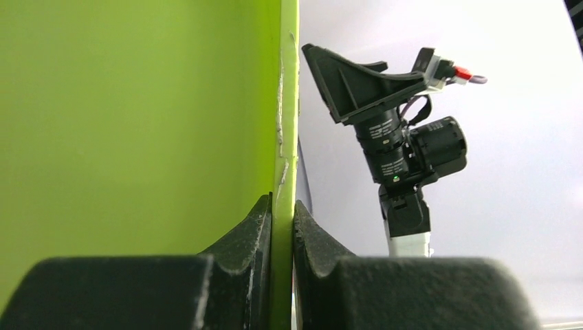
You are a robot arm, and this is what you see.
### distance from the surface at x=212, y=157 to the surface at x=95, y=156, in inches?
about 2.8 inches

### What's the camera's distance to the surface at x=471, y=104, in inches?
about 28.9 inches

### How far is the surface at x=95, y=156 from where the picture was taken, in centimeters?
about 18.1 centimeters

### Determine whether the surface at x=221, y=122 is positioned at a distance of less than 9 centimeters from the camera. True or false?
false

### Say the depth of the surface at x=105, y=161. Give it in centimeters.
about 18.2 centimeters

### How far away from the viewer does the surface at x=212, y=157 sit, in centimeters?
about 18.7 centimeters

